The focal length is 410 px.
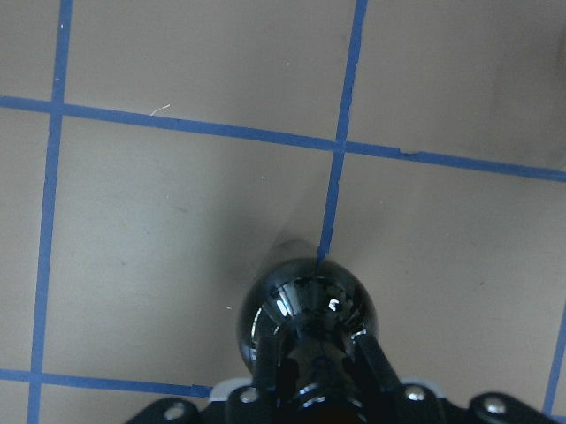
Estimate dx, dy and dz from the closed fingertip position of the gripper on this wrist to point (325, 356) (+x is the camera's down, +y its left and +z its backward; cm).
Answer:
(-0.9, -0.1, 2.1)

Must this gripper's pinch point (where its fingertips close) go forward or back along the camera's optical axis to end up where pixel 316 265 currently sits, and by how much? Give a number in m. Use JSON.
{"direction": "forward", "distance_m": 0.071}

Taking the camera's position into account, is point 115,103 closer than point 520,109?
Yes

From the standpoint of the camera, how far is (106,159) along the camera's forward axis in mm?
355

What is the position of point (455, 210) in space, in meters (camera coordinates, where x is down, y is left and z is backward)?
(-0.003, -0.159, -0.383)

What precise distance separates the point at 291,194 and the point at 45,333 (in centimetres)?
25.3

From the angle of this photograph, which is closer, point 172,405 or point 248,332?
point 172,405

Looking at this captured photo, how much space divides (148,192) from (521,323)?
375 mm

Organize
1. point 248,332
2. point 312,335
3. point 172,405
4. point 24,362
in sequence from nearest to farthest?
point 172,405
point 312,335
point 248,332
point 24,362

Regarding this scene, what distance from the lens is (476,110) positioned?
37.5 cm

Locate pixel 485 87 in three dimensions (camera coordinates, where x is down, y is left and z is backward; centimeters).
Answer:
(-11.6, -18.3, -37.4)

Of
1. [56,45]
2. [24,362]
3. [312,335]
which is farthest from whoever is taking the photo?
[24,362]

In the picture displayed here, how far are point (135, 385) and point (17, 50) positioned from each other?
12.18 inches

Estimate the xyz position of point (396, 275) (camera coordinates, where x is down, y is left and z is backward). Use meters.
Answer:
(0.058, -0.104, -0.385)

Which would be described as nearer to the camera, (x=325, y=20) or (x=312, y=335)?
(x=312, y=335)

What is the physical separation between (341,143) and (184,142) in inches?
5.49

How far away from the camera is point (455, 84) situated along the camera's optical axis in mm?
371

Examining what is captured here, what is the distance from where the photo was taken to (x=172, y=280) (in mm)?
370

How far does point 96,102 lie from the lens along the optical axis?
0.35 m

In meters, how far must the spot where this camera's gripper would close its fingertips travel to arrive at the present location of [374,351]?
0.03

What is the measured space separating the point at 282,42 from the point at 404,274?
23.7 centimetres

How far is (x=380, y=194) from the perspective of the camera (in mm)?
376

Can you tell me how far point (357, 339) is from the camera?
15.5 cm

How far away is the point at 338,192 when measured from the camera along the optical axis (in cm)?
37.3

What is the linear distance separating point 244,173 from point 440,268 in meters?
0.20

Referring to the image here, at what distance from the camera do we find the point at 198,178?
1.189 ft

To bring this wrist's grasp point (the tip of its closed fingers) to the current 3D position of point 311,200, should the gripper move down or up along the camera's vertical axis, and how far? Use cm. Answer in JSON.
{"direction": "up", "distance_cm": 7.0}
